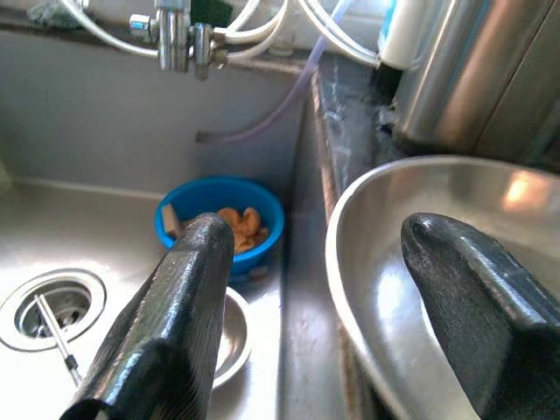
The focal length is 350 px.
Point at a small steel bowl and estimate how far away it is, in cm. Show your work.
Location: (234, 352)
Endpoints: (230, 378), (242, 296)
Apparent size = sqrt((242 - 230)^2 + (378 - 296)^2) = 83 px
True size: about 8.0 cm
Distance from the camera = focal length * true size / apparent size = 350 * 8.0 / 83 = 33.7 cm
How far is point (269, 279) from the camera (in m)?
0.435
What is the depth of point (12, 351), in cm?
35.4
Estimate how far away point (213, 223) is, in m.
0.091
